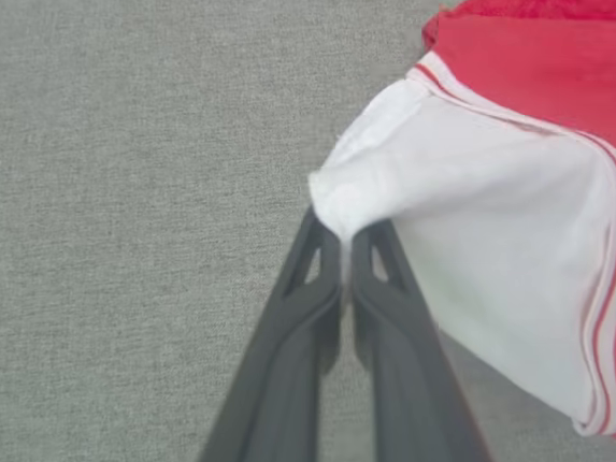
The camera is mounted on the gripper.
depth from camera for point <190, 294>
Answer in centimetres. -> 23.2 cm
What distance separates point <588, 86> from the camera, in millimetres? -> 212 mm
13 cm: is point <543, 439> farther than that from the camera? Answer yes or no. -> yes
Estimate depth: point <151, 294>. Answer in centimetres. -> 23.4 cm
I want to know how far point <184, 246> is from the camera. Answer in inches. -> 9.4 in
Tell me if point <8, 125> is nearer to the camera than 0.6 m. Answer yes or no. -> yes
